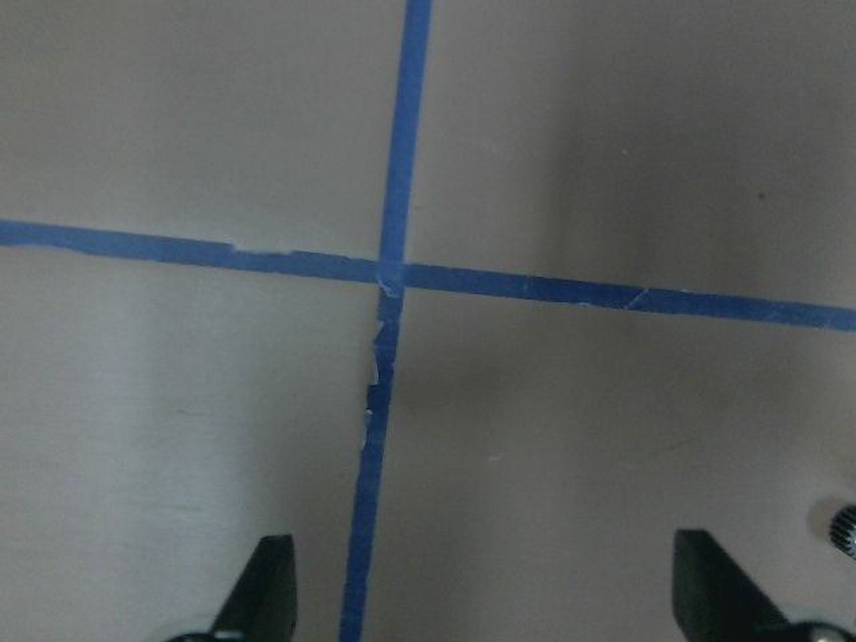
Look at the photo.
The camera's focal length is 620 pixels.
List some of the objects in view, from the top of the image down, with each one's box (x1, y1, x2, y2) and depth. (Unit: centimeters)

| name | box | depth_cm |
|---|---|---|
| blue tape | [340, 0, 432, 642] | 24.2 |
| blue tape | [0, 221, 377, 284] | 23.1 |
| blue tape | [405, 263, 856, 332] | 24.5 |

